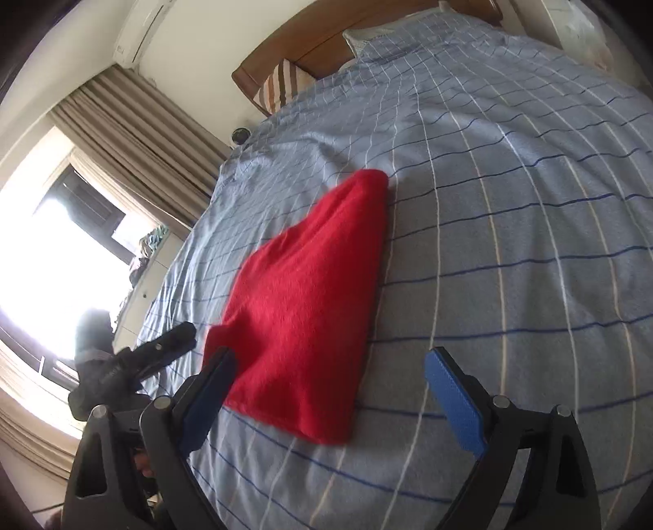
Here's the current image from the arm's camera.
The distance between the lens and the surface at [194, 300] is 18.7 inches.
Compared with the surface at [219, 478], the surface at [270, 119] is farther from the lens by 34.4 inches.
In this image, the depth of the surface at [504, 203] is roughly 6.4 inches.
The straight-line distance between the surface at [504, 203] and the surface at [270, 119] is 49.4 inches.
